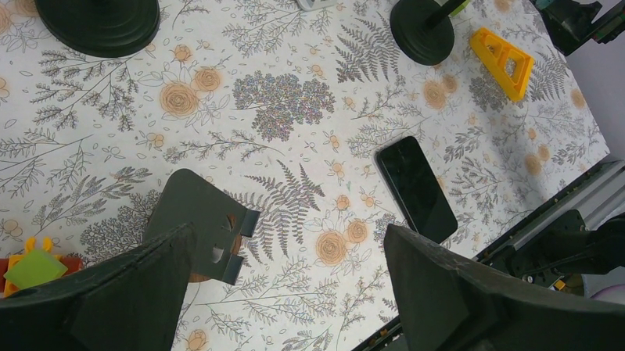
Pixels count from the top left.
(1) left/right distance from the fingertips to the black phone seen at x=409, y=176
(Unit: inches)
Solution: 6.1 inches to the right.
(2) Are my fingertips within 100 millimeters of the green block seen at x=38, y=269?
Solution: No.
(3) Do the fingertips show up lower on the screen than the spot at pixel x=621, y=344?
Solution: No.
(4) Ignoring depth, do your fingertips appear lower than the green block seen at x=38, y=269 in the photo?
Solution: No.
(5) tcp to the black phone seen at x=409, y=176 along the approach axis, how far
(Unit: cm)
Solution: 22.1 centimeters.
